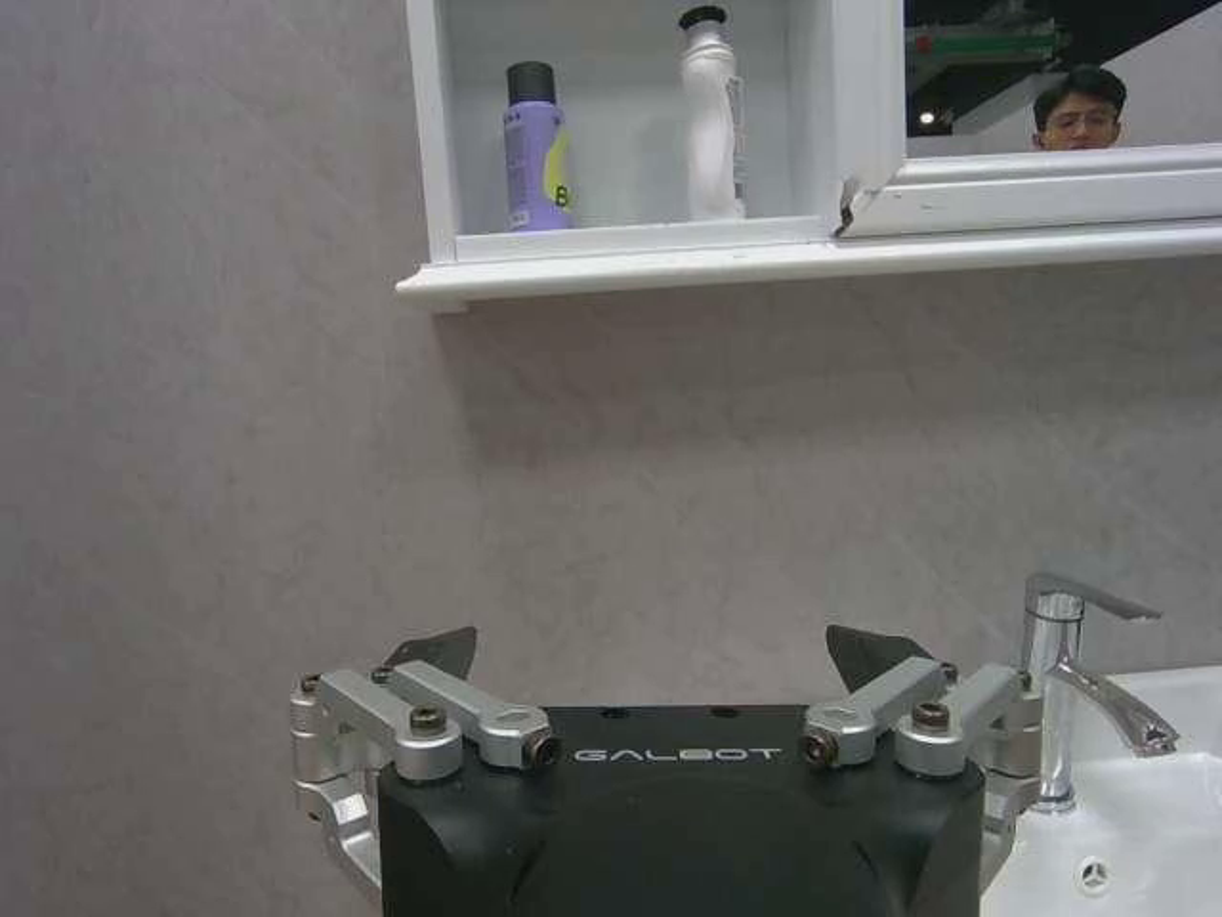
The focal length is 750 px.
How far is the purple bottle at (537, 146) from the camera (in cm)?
51.8
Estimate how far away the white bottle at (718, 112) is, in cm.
50.5
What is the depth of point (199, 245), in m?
0.575
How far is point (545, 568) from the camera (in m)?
0.626
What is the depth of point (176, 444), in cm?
59.3
